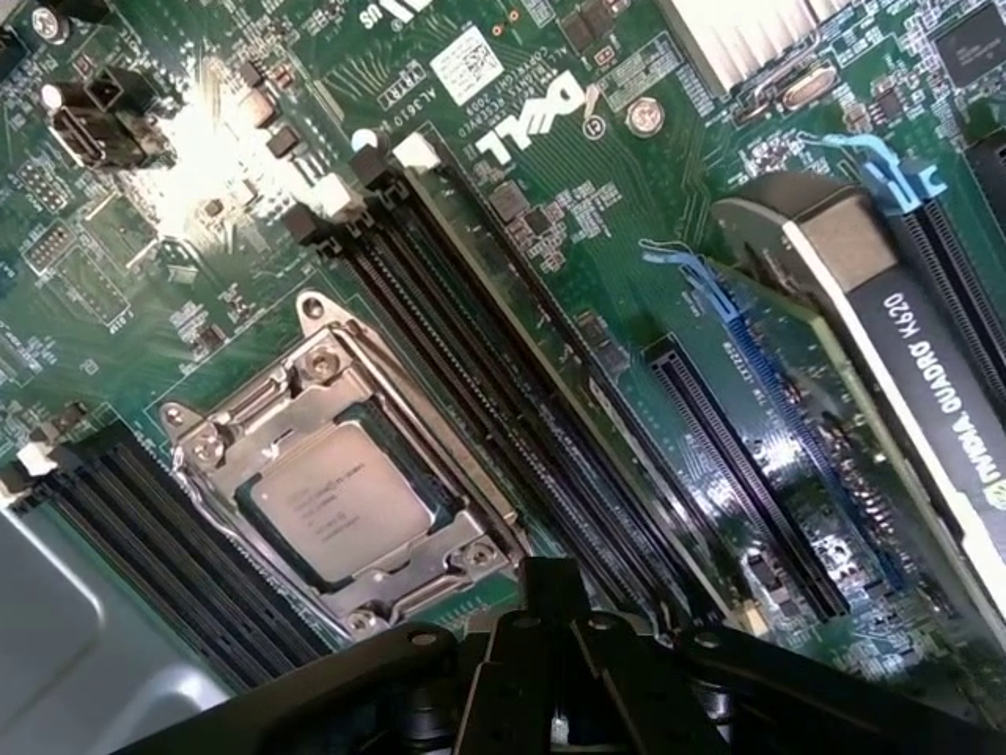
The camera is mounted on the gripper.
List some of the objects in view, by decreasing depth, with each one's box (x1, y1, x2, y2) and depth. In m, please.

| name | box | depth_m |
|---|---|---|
| green motherboard | [0, 0, 1006, 724] | 0.142 |
| silver metal heatsink | [659, 0, 852, 94] | 0.123 |

